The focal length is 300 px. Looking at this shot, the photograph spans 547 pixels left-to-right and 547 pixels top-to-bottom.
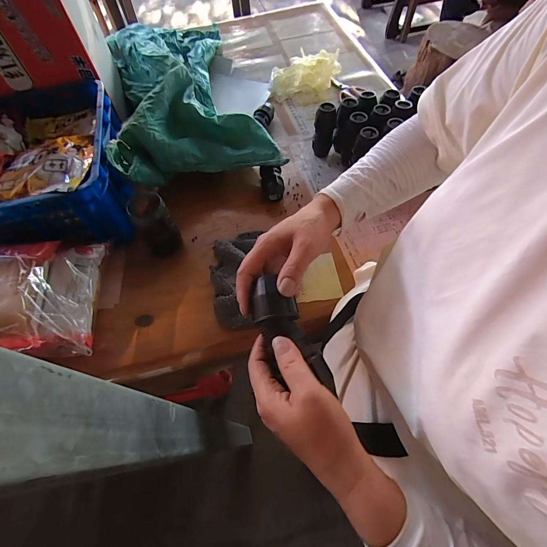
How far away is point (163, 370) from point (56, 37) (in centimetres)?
67.7

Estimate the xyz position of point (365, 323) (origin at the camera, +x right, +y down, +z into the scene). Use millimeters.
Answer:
(94, 50, 322)

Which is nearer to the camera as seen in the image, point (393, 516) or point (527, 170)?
point (527, 170)

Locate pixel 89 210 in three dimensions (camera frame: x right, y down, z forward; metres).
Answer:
(-0.319, -0.109, 0.508)

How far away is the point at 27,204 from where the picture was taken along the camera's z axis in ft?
1.551

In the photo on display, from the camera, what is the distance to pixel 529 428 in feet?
0.574

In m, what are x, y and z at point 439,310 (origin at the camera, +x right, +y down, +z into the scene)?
(0.130, 0.028, 0.247)

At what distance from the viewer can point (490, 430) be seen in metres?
0.193

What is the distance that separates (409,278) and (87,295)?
0.493 meters

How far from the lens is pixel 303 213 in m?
0.313

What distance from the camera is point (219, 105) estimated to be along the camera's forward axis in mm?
899

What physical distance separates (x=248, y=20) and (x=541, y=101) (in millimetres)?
1246

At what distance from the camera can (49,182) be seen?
48.6 cm

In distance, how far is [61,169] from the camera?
0.490m

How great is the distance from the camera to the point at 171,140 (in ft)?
1.929

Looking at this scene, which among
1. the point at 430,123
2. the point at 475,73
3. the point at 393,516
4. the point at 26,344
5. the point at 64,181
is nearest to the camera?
the point at 393,516

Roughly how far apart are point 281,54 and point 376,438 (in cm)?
108.9

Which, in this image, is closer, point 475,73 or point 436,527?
point 436,527

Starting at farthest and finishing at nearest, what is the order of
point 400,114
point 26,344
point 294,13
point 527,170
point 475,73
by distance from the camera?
point 294,13 → point 400,114 → point 26,344 → point 475,73 → point 527,170

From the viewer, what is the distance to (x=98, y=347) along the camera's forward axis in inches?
20.23

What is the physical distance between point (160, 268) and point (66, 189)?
0.203 metres

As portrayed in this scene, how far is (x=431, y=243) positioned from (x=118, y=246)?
551 mm
